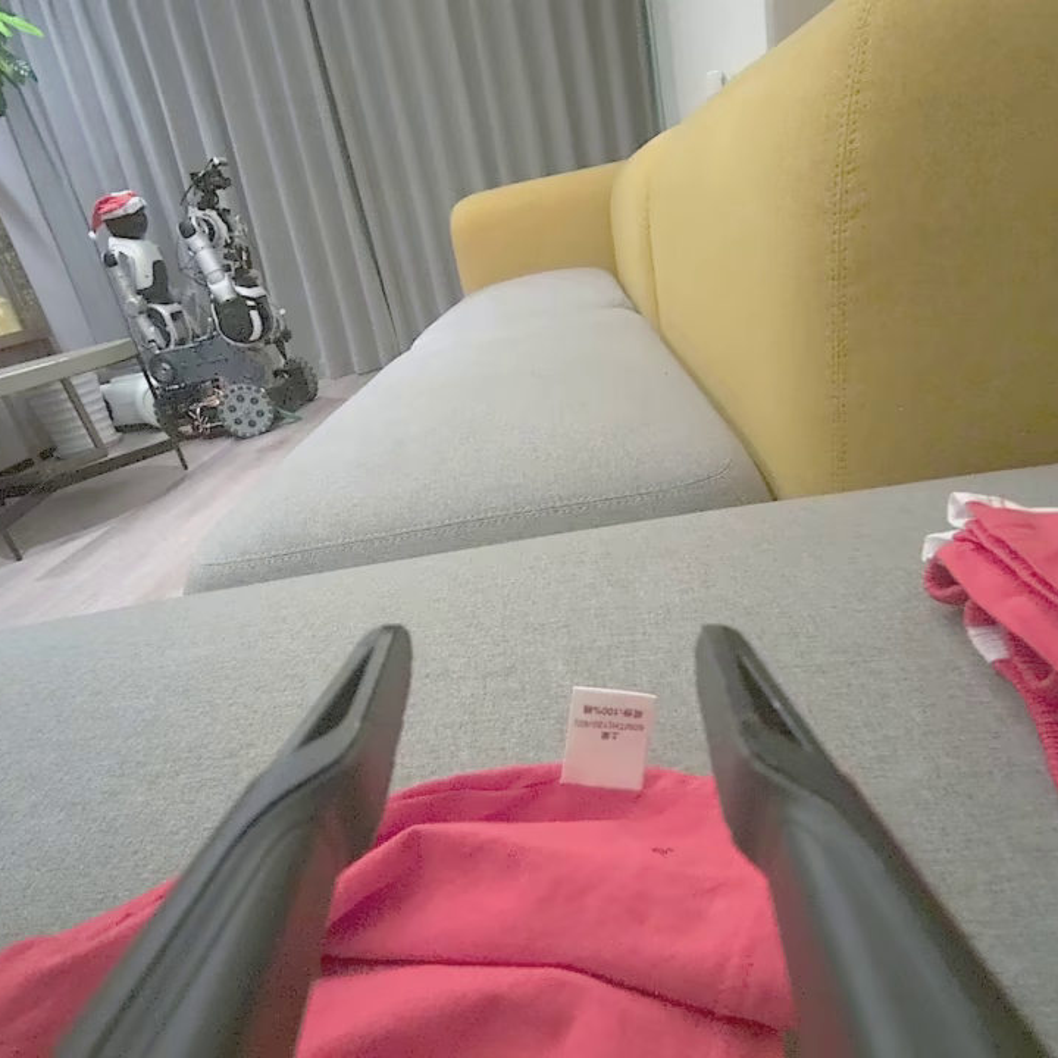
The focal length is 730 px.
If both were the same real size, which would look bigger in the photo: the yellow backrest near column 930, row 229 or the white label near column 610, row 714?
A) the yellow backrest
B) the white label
B)
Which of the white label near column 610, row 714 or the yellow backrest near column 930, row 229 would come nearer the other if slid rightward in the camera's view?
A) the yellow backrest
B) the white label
B)
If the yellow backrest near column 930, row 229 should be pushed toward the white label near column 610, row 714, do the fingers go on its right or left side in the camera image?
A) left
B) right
B)
